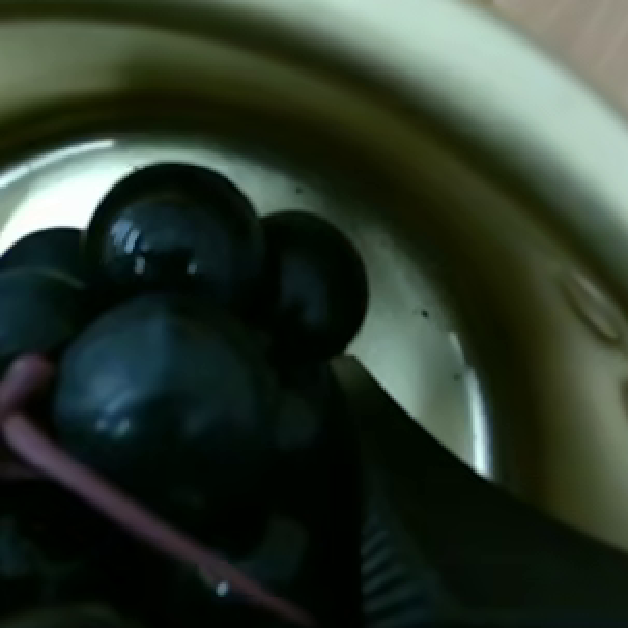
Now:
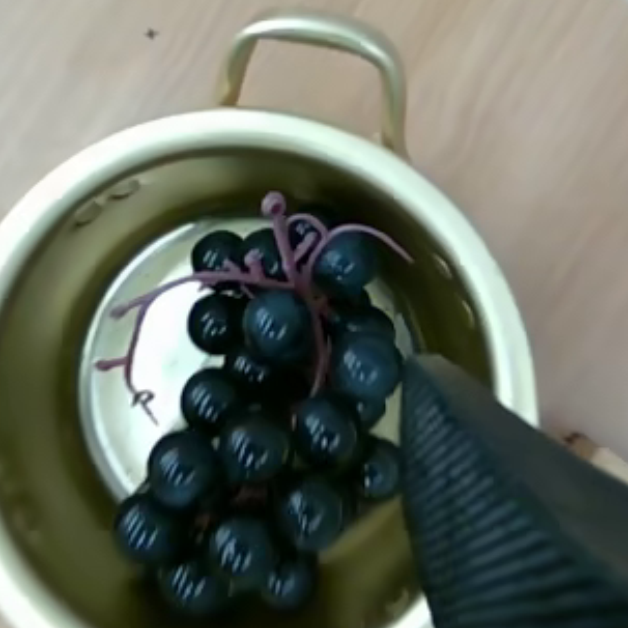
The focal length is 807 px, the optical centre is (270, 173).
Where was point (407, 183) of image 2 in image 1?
[515, 88]
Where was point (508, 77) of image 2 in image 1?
out of view
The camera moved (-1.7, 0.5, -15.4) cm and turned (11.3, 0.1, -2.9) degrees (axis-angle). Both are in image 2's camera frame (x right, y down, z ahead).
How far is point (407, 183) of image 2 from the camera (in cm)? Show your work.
Same point in image 1: (515, 88)
Lens distortion: small
Corrected for the turn = (515, 88) rotated by (-11.3, -0.1, 2.9) degrees = (513, 260)
Shift in x = 513 − 407 = 106 px
Pixels from centre = 513 − 270 = 243 px
Depth = (focal length × move right − pixels from centre × move ahead) ÷ shift = (807 × (-1.7) − 243 × (-15.4)) ÷ 106 = (-1371.9 − (-3742.2)) ÷ 106 = 2370.3 ÷ 106 = 22.4 cm
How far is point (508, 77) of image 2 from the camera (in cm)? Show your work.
Same point in image 1: out of view, so can't triangulate
Depth by eye ≈ 30.3 cm
